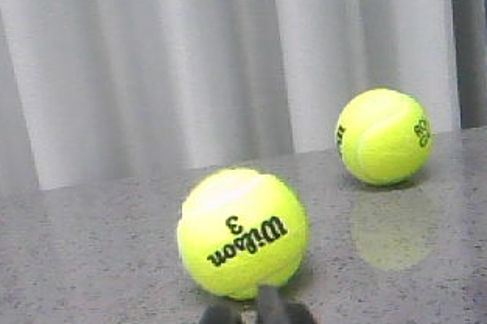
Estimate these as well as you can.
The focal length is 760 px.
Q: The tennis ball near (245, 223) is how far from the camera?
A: 0.372 m.
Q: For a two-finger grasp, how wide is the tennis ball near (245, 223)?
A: 0.066 m.
